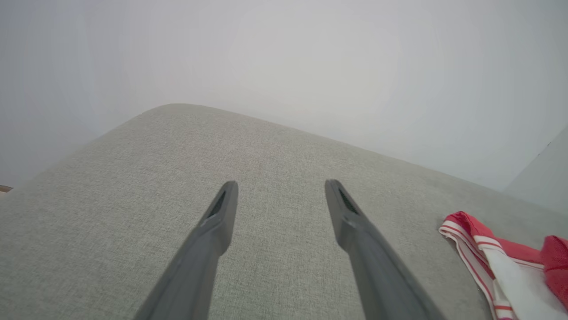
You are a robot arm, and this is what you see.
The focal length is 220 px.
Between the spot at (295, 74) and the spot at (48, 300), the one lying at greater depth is the spot at (295, 74).
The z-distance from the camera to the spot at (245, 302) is 17 centimeters.
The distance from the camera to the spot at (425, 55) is 52 centimeters.
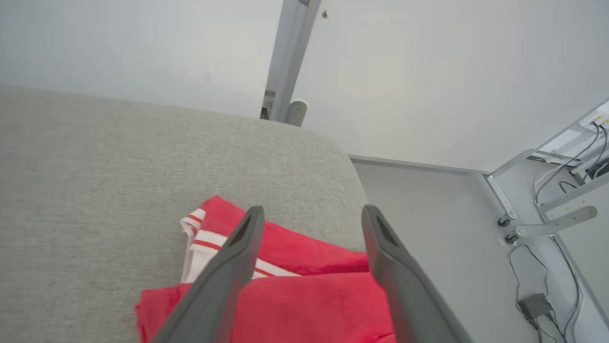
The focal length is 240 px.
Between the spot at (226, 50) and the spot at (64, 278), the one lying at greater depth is the spot at (226, 50).
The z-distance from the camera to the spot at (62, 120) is 27 centimeters.
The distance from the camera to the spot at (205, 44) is 40 centimeters.
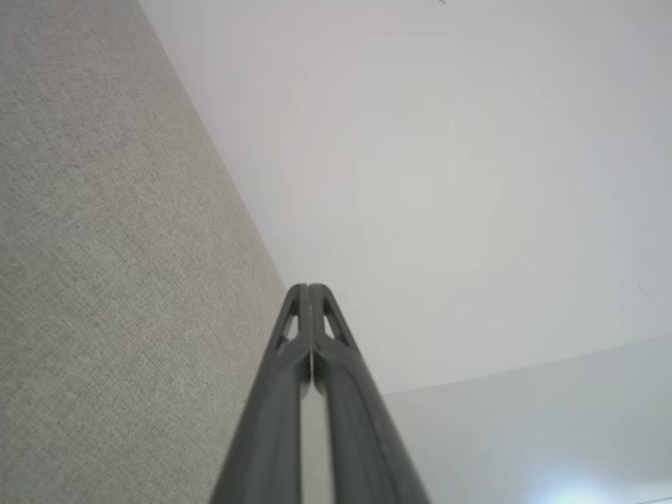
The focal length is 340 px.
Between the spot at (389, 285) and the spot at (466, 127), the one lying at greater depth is the spot at (389, 285).
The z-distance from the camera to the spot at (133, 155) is 24 centimeters.
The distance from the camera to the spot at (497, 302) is 73 centimeters.
